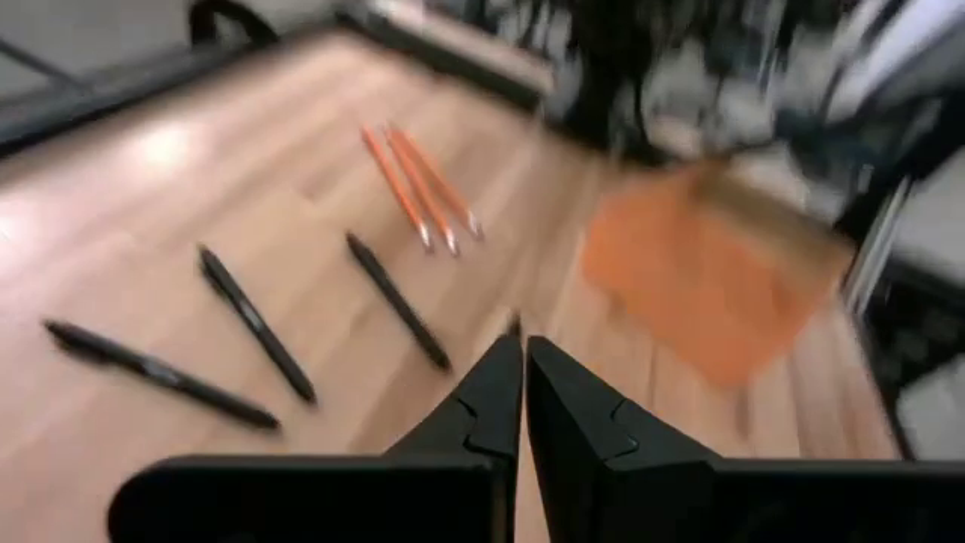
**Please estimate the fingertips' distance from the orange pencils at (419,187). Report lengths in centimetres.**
38.7 cm

